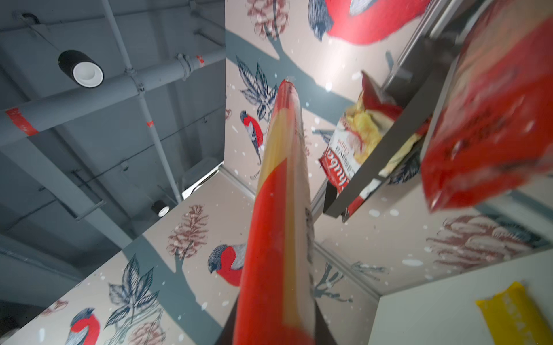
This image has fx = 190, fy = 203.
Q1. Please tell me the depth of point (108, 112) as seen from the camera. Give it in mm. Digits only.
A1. 2291

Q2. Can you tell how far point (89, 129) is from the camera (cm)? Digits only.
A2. 221.5

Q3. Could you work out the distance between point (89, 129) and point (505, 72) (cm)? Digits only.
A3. 310.7

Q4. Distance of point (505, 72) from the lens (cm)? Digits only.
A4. 9.9

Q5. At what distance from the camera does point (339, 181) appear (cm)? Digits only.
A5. 48.5

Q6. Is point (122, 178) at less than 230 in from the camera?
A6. Yes

